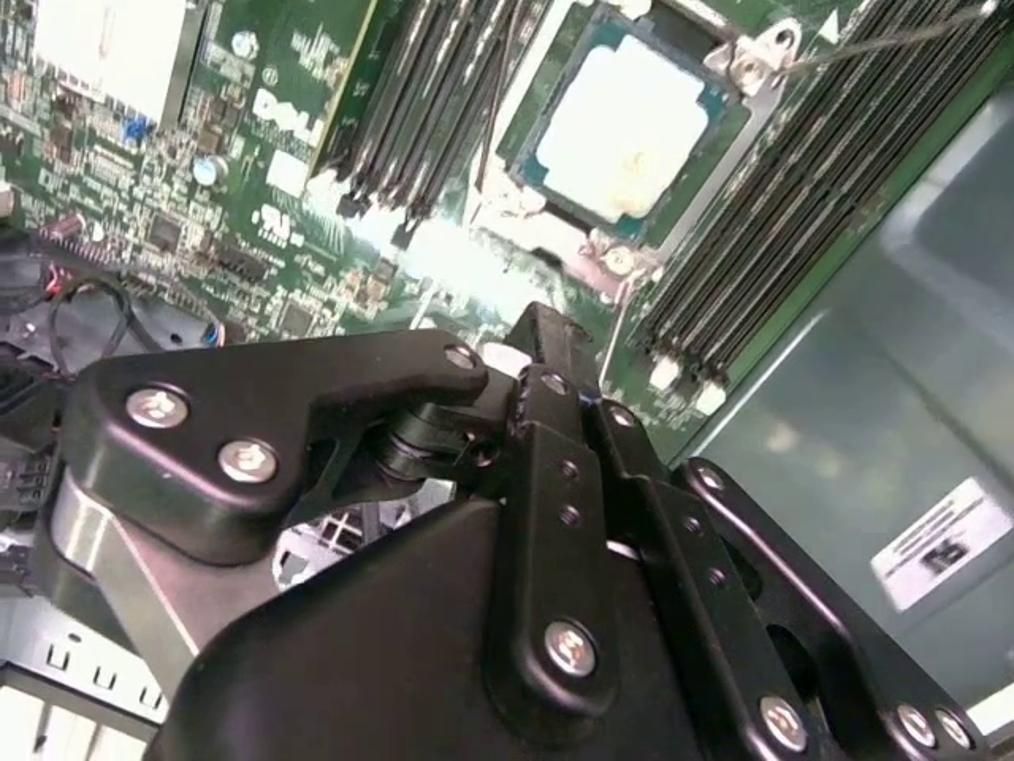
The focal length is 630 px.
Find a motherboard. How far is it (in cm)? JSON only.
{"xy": [659, 170], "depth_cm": 20.3}
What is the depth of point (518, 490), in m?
0.086
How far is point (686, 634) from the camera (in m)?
0.077
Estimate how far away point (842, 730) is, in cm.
8.5
